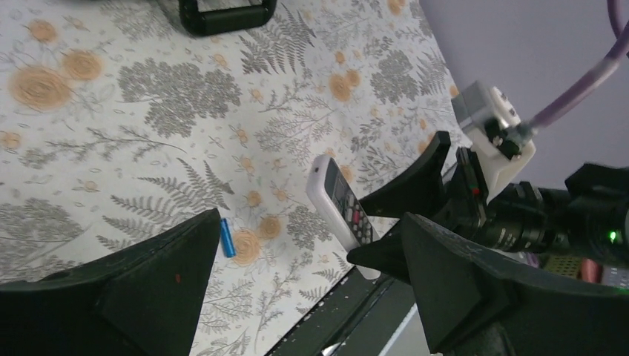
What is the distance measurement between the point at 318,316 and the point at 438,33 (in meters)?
0.684

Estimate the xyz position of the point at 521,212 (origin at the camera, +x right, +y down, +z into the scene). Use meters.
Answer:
(0.158, 0.024, 0.243)

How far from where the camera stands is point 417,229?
12.8 cm

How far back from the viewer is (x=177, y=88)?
34.8cm

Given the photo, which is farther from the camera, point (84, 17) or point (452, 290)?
point (84, 17)

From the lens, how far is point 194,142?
34.9 centimetres

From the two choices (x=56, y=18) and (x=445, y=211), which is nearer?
(x=445, y=211)

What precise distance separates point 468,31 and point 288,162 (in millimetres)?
561

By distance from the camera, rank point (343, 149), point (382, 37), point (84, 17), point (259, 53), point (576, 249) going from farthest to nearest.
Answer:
point (382, 37) → point (343, 149) → point (259, 53) → point (84, 17) → point (576, 249)

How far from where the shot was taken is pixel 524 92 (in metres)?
0.678

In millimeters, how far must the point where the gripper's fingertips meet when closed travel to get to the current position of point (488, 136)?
130

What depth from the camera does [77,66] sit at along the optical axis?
0.296 metres

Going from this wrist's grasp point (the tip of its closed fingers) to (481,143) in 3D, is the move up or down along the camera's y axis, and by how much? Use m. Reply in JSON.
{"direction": "up", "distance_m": 0.043}

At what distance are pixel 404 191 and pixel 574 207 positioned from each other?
0.130 metres

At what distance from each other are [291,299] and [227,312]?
0.265 feet

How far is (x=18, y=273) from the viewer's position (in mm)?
246

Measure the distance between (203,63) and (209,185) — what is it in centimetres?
14.5

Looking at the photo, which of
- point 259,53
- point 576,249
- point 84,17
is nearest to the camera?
point 576,249

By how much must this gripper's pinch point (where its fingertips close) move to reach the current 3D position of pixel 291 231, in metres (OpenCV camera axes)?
(-0.029, 0.044, 0.252)

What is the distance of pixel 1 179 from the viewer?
0.251 meters

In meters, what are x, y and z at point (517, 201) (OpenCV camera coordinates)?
(0.157, 0.016, 0.246)

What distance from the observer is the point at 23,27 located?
0.277m

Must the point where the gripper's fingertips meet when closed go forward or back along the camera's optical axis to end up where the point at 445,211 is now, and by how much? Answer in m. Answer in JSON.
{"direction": "forward", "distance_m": 0.078}

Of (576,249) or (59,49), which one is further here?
(59,49)

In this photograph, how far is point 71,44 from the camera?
29.6 centimetres

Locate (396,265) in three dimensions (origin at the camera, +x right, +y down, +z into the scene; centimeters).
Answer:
(7.1, 7.5, 28.1)

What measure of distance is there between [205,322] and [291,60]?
0.352 meters
